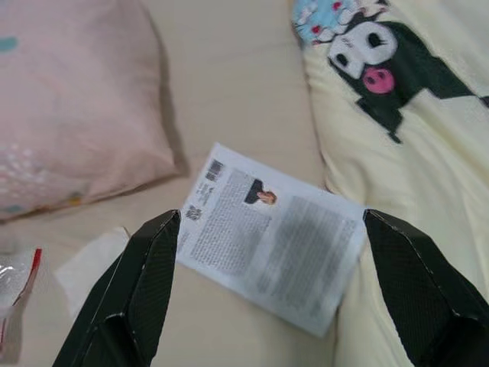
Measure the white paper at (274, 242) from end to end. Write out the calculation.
Actual span ≈ 19.5 cm
Edges: (184, 204), (350, 275)
Span in the image = sqrt((350 - 184)^2 + (275 - 204)^2) = 181 px
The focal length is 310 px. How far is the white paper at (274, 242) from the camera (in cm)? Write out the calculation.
Depth = focal length * actual span / span in the image = 310 * 19.5 / 181 = 33.4 cm
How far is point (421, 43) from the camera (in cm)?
40.3
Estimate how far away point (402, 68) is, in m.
0.392
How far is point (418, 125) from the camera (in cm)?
36.4
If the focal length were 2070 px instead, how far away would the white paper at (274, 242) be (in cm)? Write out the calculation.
Depth = focal length * actual span / span in the image = 2070 * 19.5 / 181 = 223.0 cm
